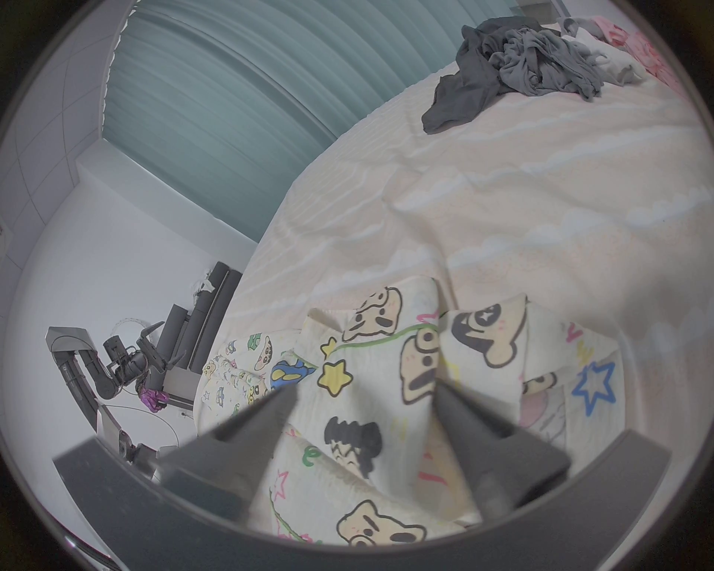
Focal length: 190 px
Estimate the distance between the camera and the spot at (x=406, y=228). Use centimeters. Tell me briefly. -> Measured from the camera, the spot at (x=406, y=228) is 17.0cm away.
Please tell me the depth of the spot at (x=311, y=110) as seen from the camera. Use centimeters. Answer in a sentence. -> The distance between the camera and the spot at (x=311, y=110) comes out to 101.3cm.
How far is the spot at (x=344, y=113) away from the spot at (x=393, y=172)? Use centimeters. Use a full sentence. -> As the crow flies, the spot at (x=344, y=113) to the spot at (x=393, y=172) is 125.8cm.
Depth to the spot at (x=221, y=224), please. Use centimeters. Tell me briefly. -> The depth of the spot at (x=221, y=224) is 195.4cm.
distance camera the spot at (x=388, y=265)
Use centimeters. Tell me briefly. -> The depth of the spot at (x=388, y=265) is 16.7cm.
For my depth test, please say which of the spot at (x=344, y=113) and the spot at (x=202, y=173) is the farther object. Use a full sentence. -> Of the spot at (x=344, y=113) and the spot at (x=202, y=173), the camera is farther from the spot at (x=202, y=173).
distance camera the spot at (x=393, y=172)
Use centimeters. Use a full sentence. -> The photo places the spot at (x=393, y=172) at a depth of 25.8cm.
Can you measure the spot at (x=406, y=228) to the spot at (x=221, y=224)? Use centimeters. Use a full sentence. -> Between the spot at (x=406, y=228) and the spot at (x=221, y=224), the distance is 253.0cm.
